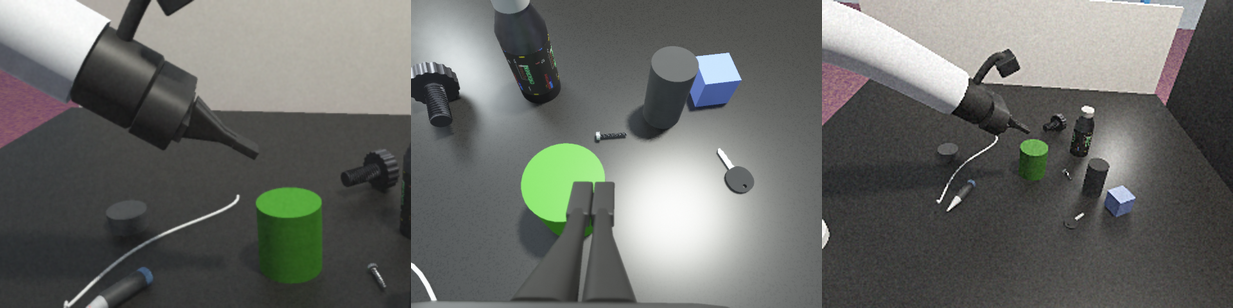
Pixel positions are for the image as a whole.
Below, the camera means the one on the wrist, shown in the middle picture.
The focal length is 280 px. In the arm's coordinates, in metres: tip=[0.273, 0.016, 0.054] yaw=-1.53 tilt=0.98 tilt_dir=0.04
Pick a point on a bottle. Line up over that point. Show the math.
Bottle: at (527, 48)
Spot straight below the gripper: (602, 236)
Gap right in the image ≈ -0.070 m
Gap up in the image ≈ 0.147 m
Image right, in the arm's axes = (cos(yaw), sin(yaw)) = (cos(-1.53), sin(-1.53)) = (0.041, -0.999)
Image up, in the arm's axes = (-sin(yaw), cos(yaw)) = (0.999, 0.041)
Move = gap right × image right + gap up × image up = -0.070 × (0.041, -0.999) + 0.147 × (0.999, 0.041) = (0.144, 0.076) m
New position = tip + move = (0.273, 0.016) + (0.144, 0.076) = (0.417, 0.092) m
Length of the move = √(0.144² + 0.076²) = 0.163 m
Lined up already (within 0.02 m)? 0.163 ≥ 0.02, so no
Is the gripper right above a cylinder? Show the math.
Cylinder: at (557, 181)
Spot straight below the gripper: (602, 236)
Gap right in the image ≈ -0.032 m
Gap up in the image ≈ 0.025 m
Image right, in the arm's axes = (cos(yaw), sin(yaw)) = (cos(-1.53), sin(-1.53)) = (0.041, -0.999)
Image up, in the arm's axes = (-sin(yaw), cos(yaw)) = (0.999, 0.041)
Move = gap right × image right + gap up × image up = -0.032 × (0.041, -0.999) + 0.025 × (0.999, 0.041) = (0.024, 0.033) m
New position = tip + move = (0.273, 0.016) + (0.024, 0.033) = (0.297, 0.049) m
Length of the move = √(0.024² + 0.033²) = 0.041 m
Lined up (within 0.02 m)? 0.041 ≥ 0.02, so no
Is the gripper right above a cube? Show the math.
Cube: at (714, 80)
Spot straight below the gripper: (602, 236)
Gap right in the image ≈ 0.111 m
Gap up in the image ≈ 0.151 m
Image right, in the arm's axes = (cos(yaw), sin(yaw)) = (cos(-1.53), sin(-1.53)) = (0.041, -0.999)
Image up, in the arm's axes = (-sin(yaw), cos(yaw)) = (0.999, 0.041)
Move = gap right × image right + gap up × image up = 0.111 × (0.041, -0.999) + 0.151 × (0.999, 0.041) = (0.155, -0.105) m
New position = tip + move = (0.273, 0.016) + (0.155, -0.105) = (0.428, -0.089) m
Length of the move = √(0.155² + (-0.105)²) = 0.187 m
Lined up (within 0.02 m)? 0.187 ≥ 0.02, so no
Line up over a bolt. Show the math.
Bolt: at (609, 134)
Spot straight below the gripper: (602, 236)
Gap right in the image ≈ 0.003 m
Gap up in the image ≈ 0.103 m
Image right, in the arm's axes = (cos(yaw), sin(yaw)) = (cos(-1.53), sin(-1.53)) = (0.041, -0.999)
Image up, in the arm's axes = (-sin(yaw), cos(yaw)) = (0.999, 0.041)
Move = gap right × image right + gap up × image up = 0.003 × (0.041, -0.999) + 0.103 × (0.999, 0.041) = (0.103, 0.001) m
New position = tip + move = (0.273, 0.016) + (0.103, 0.001) = (0.376, 0.017) m
Length of the move = √(0.103² + 0.001²) = 0.103 m
Lined up already (within 0.02 m)? 0.103 ≥ 0.02, so no
